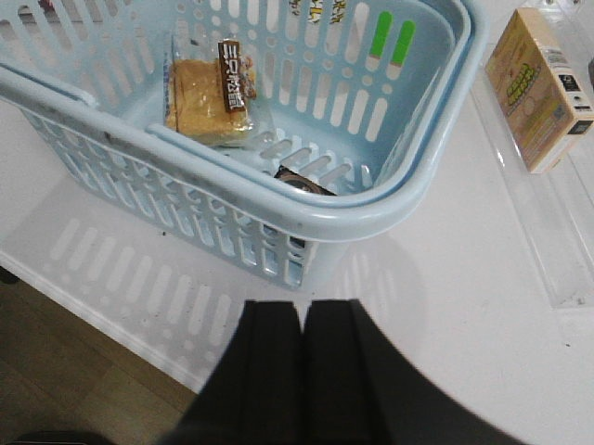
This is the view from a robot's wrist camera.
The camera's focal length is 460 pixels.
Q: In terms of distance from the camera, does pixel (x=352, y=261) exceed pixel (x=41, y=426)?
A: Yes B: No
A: B
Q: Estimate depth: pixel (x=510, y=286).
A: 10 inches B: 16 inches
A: B
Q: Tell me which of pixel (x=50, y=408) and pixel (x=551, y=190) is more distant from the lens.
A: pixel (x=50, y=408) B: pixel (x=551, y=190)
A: A
